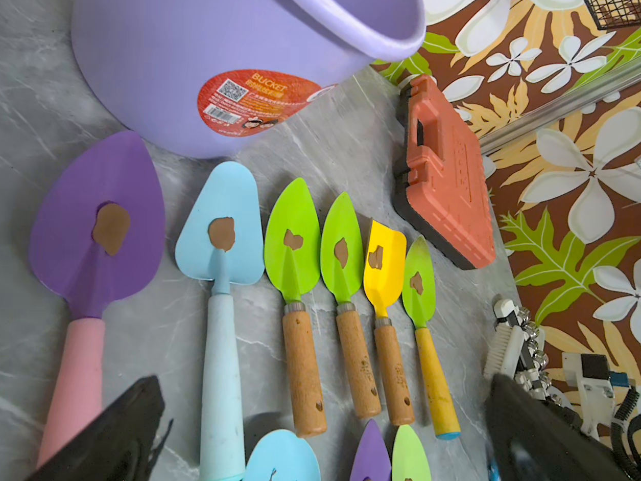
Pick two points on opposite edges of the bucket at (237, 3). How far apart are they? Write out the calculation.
Real size ≈ 22.5 cm
Edge pixels: (72, 29), (424, 29)
Size in the image = 424 − 72 = 352 px
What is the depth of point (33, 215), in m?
0.20
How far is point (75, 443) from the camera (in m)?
0.07
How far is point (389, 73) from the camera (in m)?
0.64
